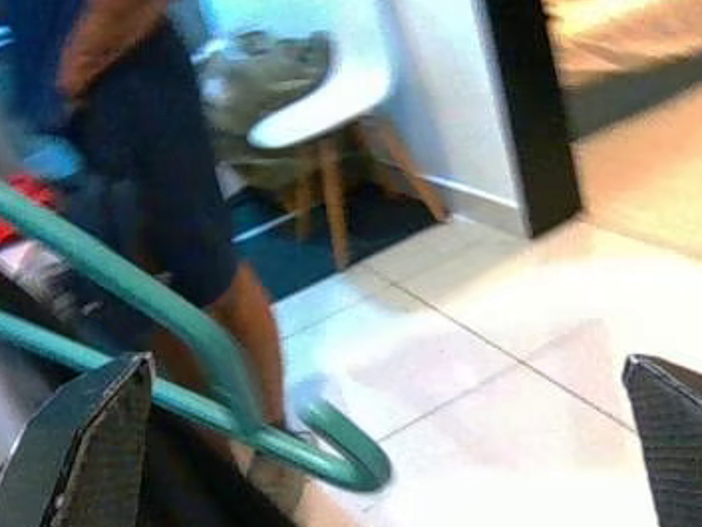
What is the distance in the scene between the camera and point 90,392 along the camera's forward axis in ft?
0.31

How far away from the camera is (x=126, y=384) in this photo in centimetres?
9.8

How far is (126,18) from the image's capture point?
3.269 feet

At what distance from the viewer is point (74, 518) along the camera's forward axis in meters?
0.08

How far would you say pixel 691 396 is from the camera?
0.317 feet

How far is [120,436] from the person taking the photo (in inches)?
3.62

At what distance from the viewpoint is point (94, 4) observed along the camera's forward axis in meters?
0.98

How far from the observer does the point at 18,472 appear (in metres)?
0.08
